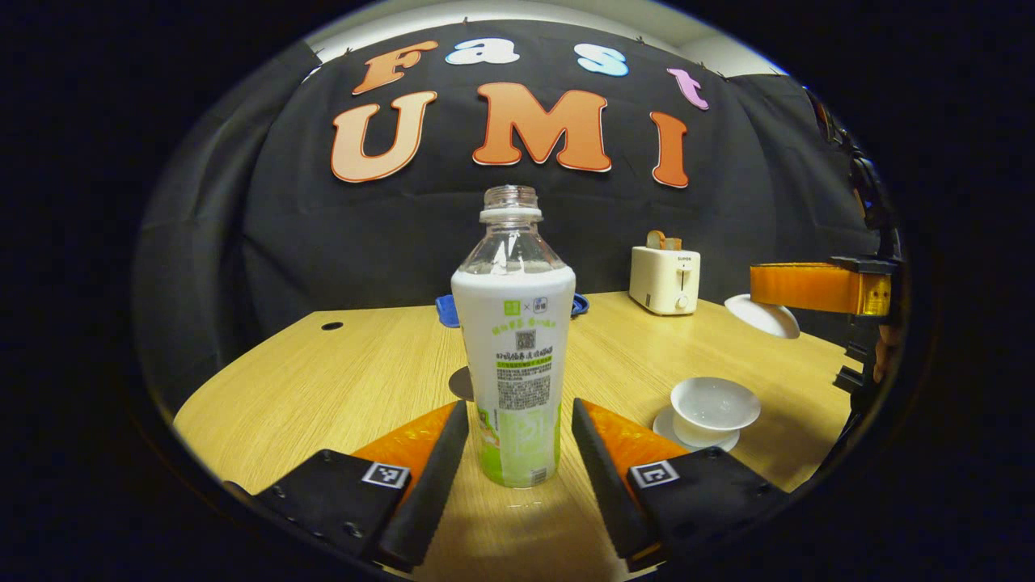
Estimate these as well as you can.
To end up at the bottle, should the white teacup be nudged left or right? left
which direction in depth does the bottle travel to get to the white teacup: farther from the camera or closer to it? farther
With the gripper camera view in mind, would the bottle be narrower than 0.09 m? yes
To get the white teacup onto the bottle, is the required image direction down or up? up
